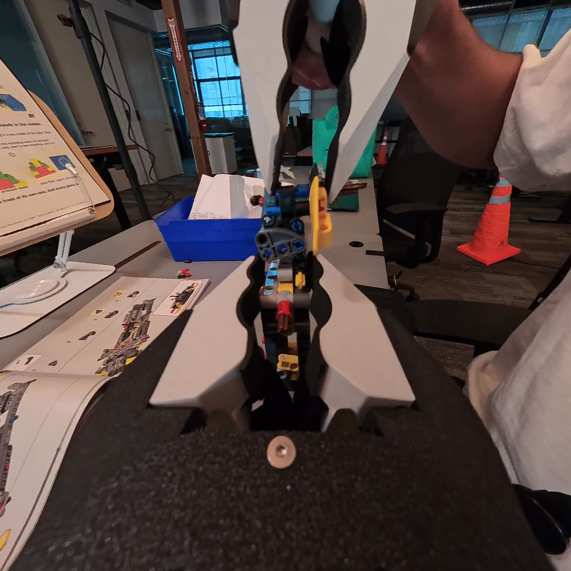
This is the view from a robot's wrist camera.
depth reading for the yellow beam at pixel 321,216 (millimetres)	99
z offset the blue bin at pixel 210,238 from the red axle at pixel 282,310 (millimetres)	409
the white stand at pixel 49,275 camera distance (millimetres)	513
distance from the yellow beam at pixel 321,216 to the spot at 517,229 (millimetres)	3267
measured depth of the spot at 162,257 (millimetres)	581
sensor-to-spot at 78,410 distance (millimetres)	222
